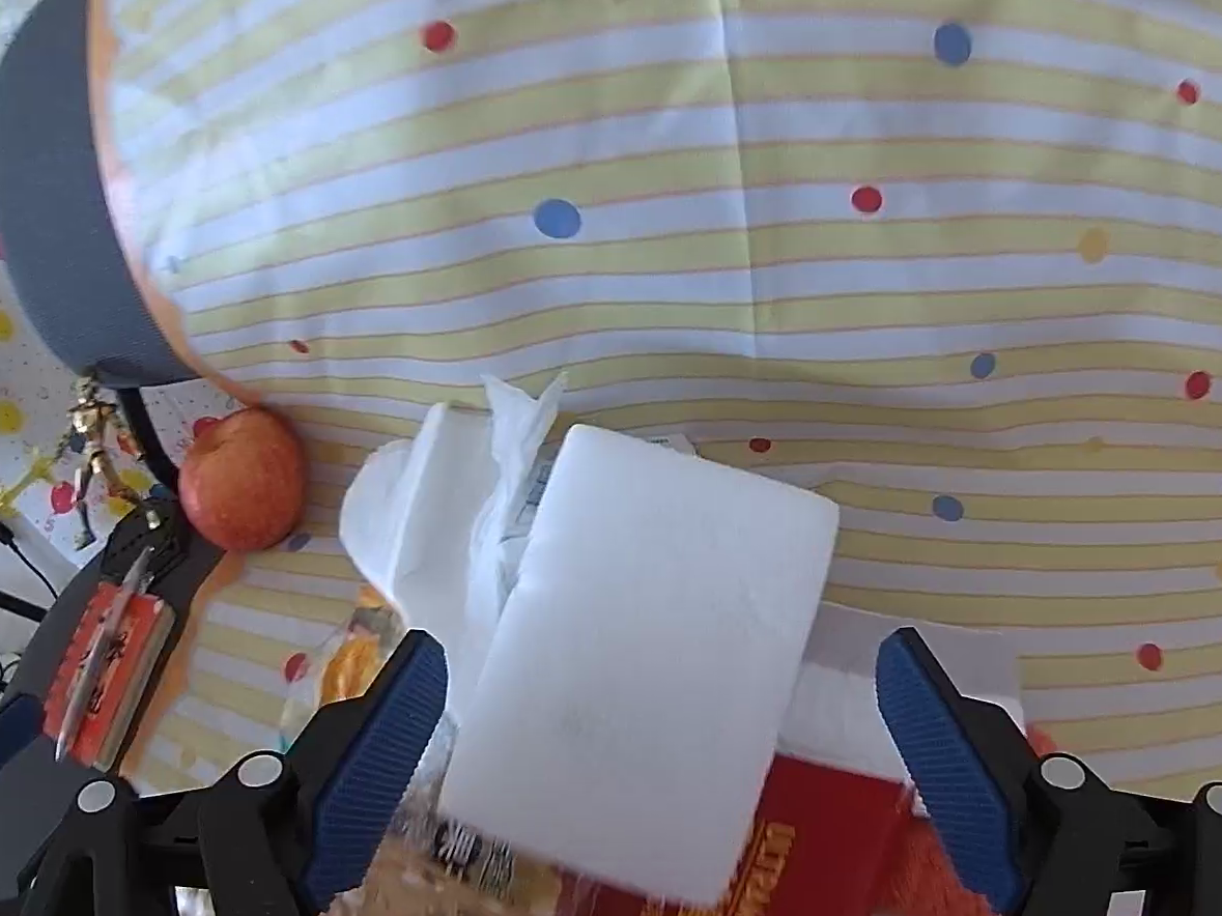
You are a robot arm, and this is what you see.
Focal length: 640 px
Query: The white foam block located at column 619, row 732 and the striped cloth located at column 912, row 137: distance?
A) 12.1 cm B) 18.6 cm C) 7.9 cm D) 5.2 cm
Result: B)
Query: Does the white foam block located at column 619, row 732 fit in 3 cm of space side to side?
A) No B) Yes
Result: A)
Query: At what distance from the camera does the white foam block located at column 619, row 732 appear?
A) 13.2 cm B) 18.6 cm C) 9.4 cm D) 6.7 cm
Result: A)
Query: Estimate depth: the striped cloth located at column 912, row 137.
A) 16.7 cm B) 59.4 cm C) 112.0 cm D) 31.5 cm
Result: A)
